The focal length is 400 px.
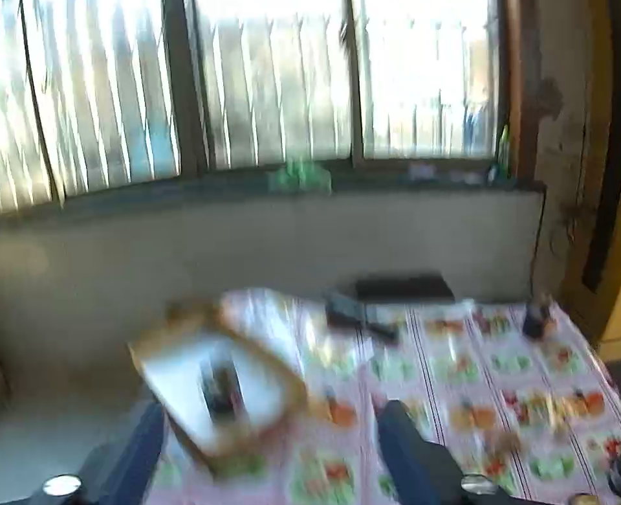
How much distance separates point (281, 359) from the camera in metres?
0.597

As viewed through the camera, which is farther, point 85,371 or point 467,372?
point 85,371

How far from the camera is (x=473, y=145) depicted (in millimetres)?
1553

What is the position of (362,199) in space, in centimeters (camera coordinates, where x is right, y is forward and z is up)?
(18.6, 140.6, 19.1)

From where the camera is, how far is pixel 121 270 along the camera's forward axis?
58.36 inches

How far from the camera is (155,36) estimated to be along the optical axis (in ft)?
4.251

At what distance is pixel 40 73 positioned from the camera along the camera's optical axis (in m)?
1.254

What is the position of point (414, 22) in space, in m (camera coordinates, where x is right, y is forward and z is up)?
(0.415, 1.315, 0.886)

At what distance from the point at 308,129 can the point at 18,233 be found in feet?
4.281

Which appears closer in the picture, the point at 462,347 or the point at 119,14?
the point at 462,347

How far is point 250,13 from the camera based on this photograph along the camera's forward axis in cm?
127.9

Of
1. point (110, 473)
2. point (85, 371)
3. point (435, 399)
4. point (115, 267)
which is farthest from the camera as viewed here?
point (85, 371)

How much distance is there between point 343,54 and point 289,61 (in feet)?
0.663

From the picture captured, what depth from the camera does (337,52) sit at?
1.366m

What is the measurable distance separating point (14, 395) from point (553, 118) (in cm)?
278.9

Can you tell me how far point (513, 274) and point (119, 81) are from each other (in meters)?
1.809

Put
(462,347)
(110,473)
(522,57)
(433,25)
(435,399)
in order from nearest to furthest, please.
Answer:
(110,473), (435,399), (462,347), (522,57), (433,25)

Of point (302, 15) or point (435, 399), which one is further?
point (302, 15)

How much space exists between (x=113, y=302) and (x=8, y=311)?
63.1 centimetres

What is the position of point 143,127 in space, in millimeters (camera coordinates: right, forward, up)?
(-660, 1470, 524)

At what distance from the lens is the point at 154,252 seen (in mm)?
1453

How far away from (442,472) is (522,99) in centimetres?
154.8

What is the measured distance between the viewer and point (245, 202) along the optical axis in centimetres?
139.3
